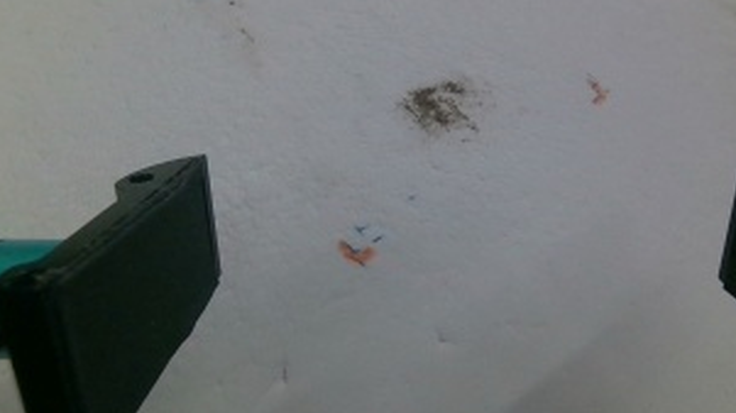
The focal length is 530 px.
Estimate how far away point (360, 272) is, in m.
0.125
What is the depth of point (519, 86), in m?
0.170
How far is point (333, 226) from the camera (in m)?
0.131
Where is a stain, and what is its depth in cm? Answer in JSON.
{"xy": [438, 103], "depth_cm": 16.0}
